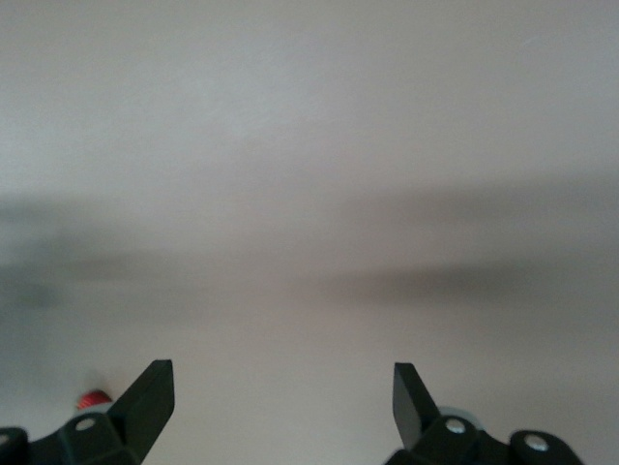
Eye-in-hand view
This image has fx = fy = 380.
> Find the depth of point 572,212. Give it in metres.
0.328 m.
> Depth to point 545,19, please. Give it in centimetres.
Point 545,19 sits about 29.7 cm away.
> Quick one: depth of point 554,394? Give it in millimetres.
Roughly 371 mm.
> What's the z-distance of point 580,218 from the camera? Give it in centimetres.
About 32.8 cm from the camera.
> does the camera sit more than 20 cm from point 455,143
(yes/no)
Yes.
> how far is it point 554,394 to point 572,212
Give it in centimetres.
It's about 18.5 cm.
